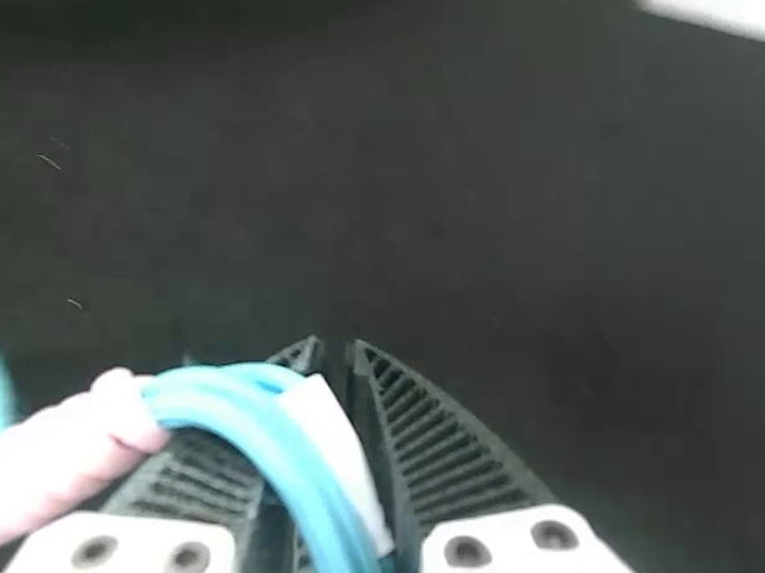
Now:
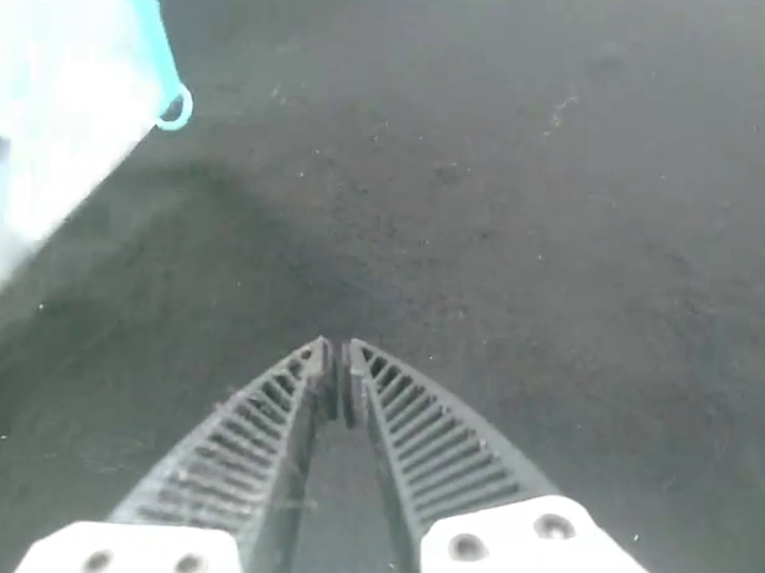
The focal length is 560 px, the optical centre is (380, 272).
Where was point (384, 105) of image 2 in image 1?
[372, 130]
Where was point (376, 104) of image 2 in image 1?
[365, 128]
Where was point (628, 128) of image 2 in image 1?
[587, 183]
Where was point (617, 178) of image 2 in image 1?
[564, 237]
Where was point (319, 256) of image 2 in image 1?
[298, 285]
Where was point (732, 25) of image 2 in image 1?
[716, 74]
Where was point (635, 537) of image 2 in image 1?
hidden
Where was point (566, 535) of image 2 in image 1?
on the gripper
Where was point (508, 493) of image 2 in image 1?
on the gripper
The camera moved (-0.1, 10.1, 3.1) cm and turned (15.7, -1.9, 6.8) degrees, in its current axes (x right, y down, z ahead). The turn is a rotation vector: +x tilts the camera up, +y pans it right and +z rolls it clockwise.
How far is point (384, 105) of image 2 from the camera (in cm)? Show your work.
Same point in image 1: (372, 130)
Lens distortion: small
Corrected for the turn = (372, 130) rotated by (-15.7, 1.9, -6.8) degrees = (383, 287)
Parallax in y = 287 − 105 = 182 px
Pixels from centre = 287 − 272 = 15 px
Depth = (focal length × move down − pixels from centre × move ahead) / parallax = (560 × 10.1 − 15 × 3.1) / 182 = (5656 − 46.5) / 182 = 5609.5 / 182 = 30.8 cm
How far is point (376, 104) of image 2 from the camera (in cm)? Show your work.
Same point in image 1: (365, 128)
Lens distortion: small
Corrected for the turn = (365, 128) rotated by (-15.7, 1.9, -6.8) degrees = (376, 286)
Parallax in y = 286 − 104 = 182 px
Pixels from centre = 286 − 272 = 14 px
Depth = (focal length × move down − pixels from centre × move ahead) / parallax = (560 × 10.1 − 14 × 3.1) / 182 = (5656 − 43.4) / 182 = 5612.6 / 182 = 30.8 cm
